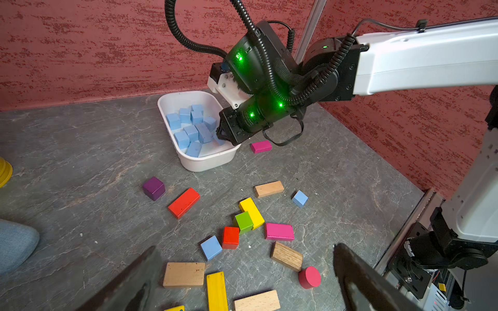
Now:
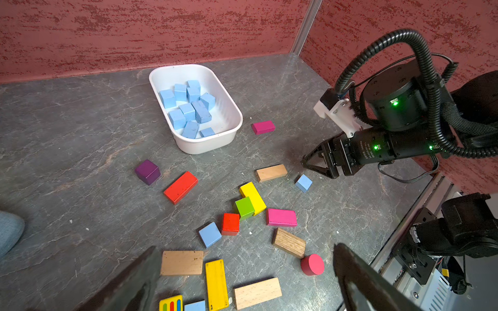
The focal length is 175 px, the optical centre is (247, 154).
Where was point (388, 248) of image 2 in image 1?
[384, 262]
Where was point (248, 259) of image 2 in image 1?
[247, 272]
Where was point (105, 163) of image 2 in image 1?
[115, 180]
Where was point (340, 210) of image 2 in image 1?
[336, 225]
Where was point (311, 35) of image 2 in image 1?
hidden
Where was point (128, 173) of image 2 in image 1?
[135, 190]
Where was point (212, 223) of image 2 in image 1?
[213, 237]
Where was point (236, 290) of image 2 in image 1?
[235, 302]
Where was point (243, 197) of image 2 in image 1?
[242, 211]
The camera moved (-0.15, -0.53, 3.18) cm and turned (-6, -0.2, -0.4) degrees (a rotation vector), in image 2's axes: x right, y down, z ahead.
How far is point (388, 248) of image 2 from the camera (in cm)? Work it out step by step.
Match in image 1: (384, 262)
Lens distortion: small, but non-square pixels can throw off triangulation
Depth ≈ 38.8 cm
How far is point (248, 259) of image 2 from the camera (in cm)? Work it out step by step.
Match in image 1: (247, 272)
Lens distortion: small, but non-square pixels can throw off triangulation
Depth ≈ 31.1 cm
